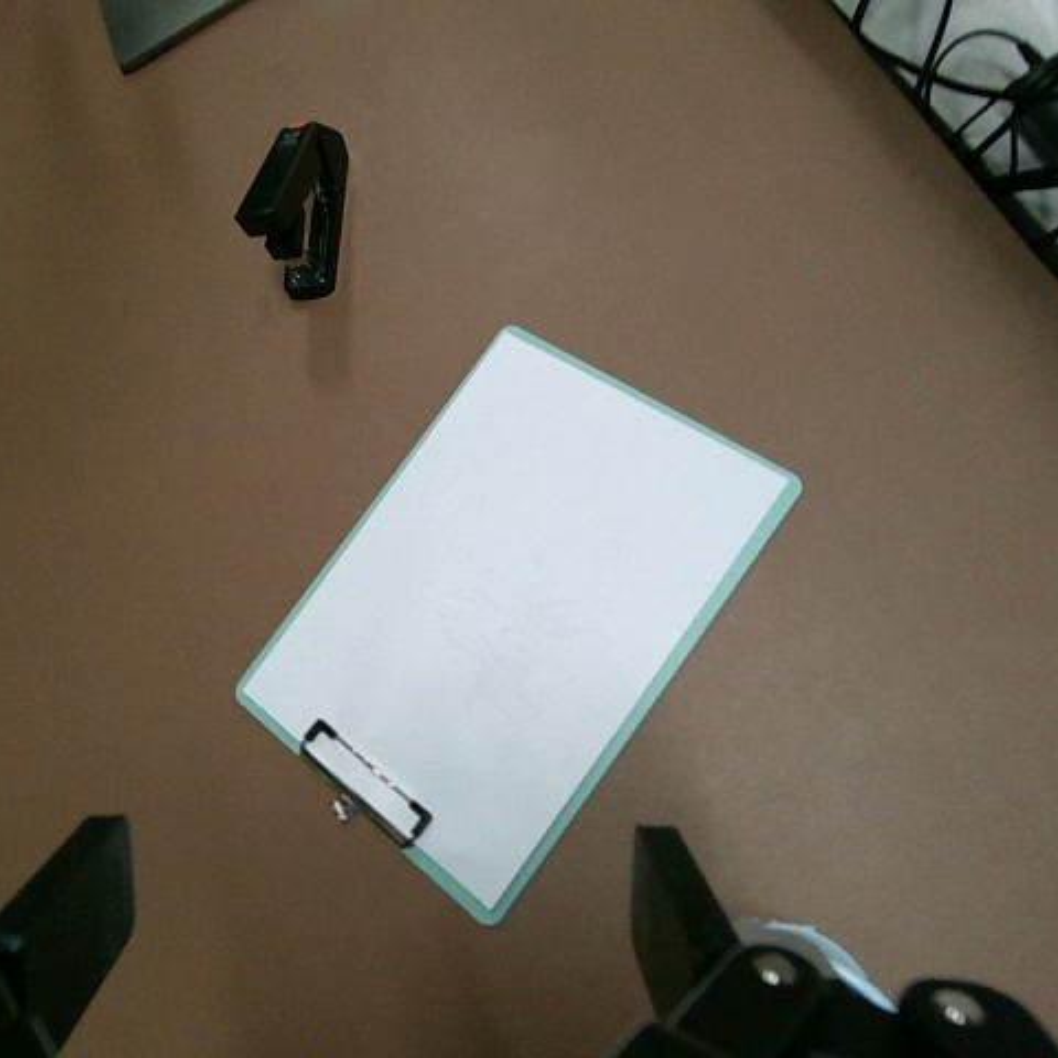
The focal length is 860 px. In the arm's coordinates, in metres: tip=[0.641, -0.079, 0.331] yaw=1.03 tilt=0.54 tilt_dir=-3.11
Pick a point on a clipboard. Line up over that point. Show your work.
Clipboard: at (477, 651)
Spot straight below the gripper: (611, 827)
Error right in the image: about -0.073 m
Error up in the image: about 0.103 m
Image right, in the arm's axes = (cos(yaw), sin(yaw)) = (cos(1.03), sin(1.03)) = (0.515, 0.857)
Image up, in the arm's axes = (-sin(yaw), cos(yaw)) = (-0.857, 0.515)
Move = error right * image right + error up * image up = -0.073 * (0.515, 0.857) + 0.103 * (-0.857, 0.515) = (-0.126, -0.010) m
Goal = tip + move = (0.641, -0.079) + (-0.126, -0.010) = (0.515, -0.089) m
Length of the move = sqrt((-0.126)^2 + (-0.010)^2) = 0.126 m
Lined up before moving (within 0.02 m)? 0.126 >= 0.02, so no
